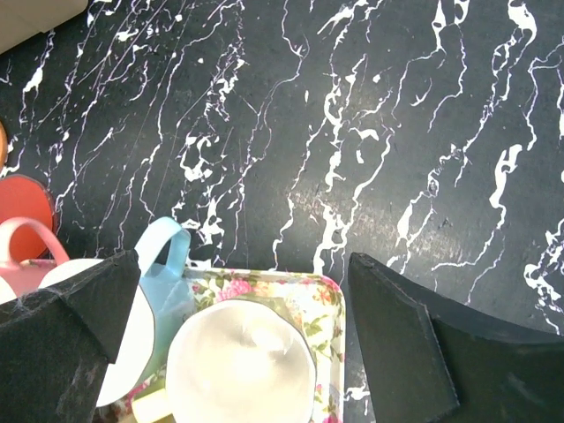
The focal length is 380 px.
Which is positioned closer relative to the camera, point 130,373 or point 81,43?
point 130,373

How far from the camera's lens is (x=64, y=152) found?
0.349 m

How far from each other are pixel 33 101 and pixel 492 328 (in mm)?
421

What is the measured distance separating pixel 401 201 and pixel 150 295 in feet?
0.673

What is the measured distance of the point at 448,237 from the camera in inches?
12.08

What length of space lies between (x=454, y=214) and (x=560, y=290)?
93mm

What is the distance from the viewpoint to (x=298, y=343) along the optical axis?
19.7 cm

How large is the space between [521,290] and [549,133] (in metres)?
0.123

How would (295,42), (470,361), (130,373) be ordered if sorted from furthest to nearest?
1. (295,42)
2. (130,373)
3. (470,361)

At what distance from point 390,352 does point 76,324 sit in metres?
0.083

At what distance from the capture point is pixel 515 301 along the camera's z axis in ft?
0.977

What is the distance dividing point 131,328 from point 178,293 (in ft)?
0.179

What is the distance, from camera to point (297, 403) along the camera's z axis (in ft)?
0.650

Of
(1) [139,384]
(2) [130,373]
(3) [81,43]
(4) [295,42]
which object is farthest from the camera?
(3) [81,43]

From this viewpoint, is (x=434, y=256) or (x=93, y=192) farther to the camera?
(x=93, y=192)

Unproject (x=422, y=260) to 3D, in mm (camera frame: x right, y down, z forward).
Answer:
(110, 38, 307)

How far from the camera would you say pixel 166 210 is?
33.3 cm

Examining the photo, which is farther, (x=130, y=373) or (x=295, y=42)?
(x=295, y=42)

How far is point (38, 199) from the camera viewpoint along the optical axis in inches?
13.61

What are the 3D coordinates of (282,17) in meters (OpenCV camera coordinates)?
(0.000, -0.172, 0.339)

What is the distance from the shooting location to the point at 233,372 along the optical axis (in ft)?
0.690

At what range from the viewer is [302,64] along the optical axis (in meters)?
0.333

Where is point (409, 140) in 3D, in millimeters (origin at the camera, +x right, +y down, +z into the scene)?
(103, -57, 317)
